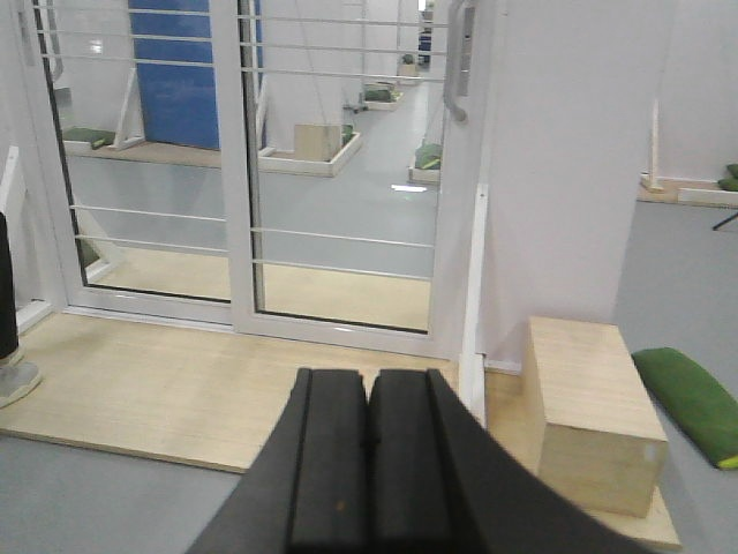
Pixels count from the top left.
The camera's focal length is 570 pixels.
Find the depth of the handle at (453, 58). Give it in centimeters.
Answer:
It's 145.4 centimeters away.
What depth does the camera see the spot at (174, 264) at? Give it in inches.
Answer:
Approximately 76.1 inches.
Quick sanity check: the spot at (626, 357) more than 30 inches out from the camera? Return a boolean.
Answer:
True
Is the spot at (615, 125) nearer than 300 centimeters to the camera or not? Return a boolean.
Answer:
True
